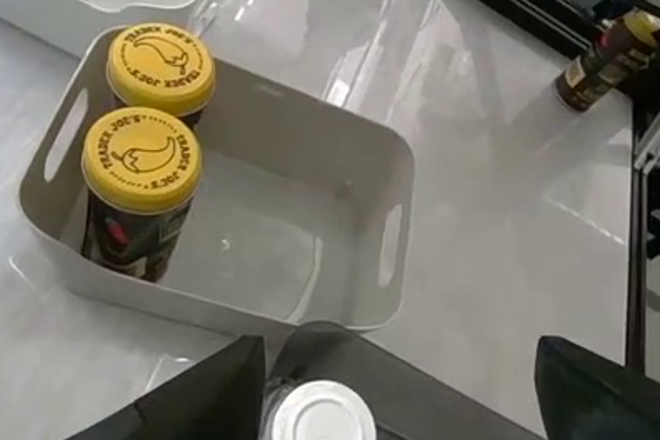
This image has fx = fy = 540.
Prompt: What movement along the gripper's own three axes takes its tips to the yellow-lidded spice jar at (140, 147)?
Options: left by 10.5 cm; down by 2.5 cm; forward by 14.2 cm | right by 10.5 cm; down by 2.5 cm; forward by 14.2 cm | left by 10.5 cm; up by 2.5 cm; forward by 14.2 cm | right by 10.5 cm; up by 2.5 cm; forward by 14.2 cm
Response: left by 10.5 cm; up by 2.5 cm; forward by 14.2 cm

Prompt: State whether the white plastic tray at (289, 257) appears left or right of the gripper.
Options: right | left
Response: left

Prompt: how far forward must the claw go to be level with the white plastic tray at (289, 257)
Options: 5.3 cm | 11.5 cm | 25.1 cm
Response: 25.1 cm

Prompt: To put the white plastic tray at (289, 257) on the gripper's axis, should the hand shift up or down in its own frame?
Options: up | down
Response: down

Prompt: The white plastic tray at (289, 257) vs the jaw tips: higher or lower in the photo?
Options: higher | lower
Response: higher

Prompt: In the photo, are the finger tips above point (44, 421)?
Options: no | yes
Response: yes

